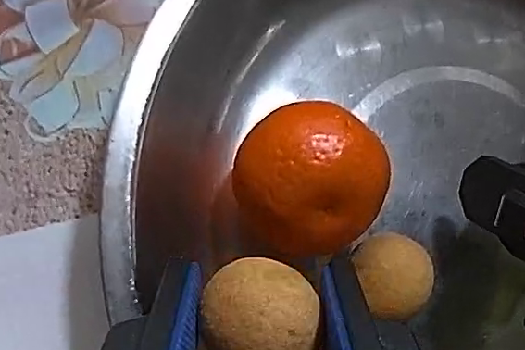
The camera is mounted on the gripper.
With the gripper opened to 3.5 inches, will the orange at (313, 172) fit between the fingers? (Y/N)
Y
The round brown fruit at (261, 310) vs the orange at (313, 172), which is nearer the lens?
Looks like the round brown fruit.
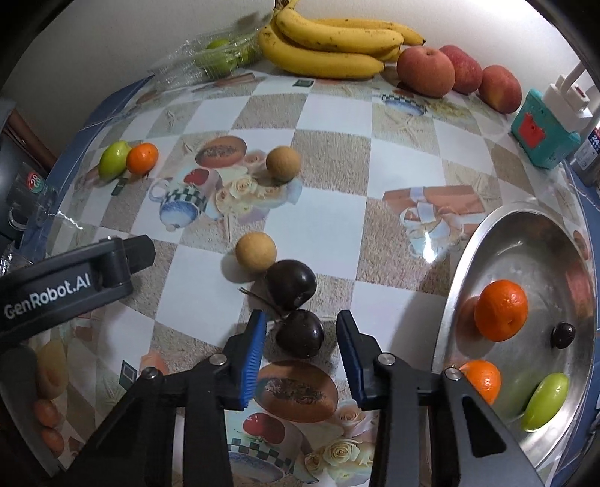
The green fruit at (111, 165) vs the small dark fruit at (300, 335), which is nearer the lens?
Looks like the small dark fruit.
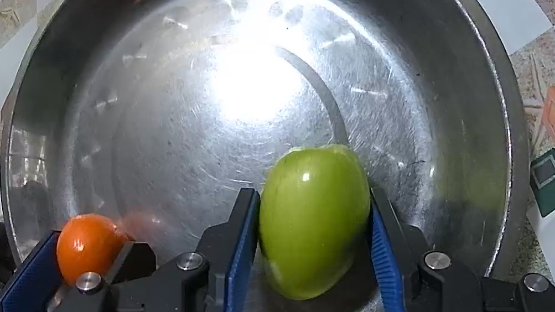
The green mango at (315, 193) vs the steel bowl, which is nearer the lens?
Looks like the green mango.
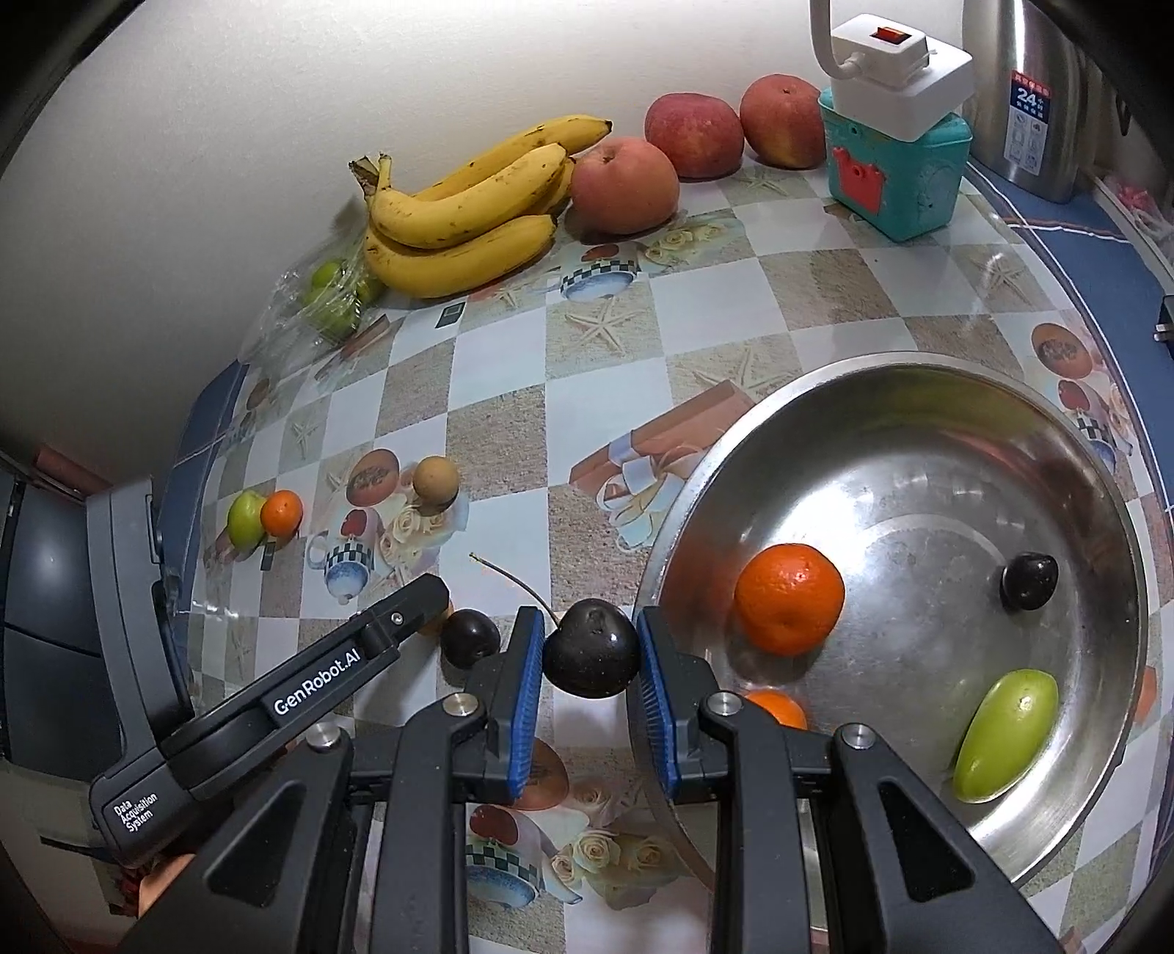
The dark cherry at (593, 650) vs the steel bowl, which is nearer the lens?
Looks like the dark cherry.
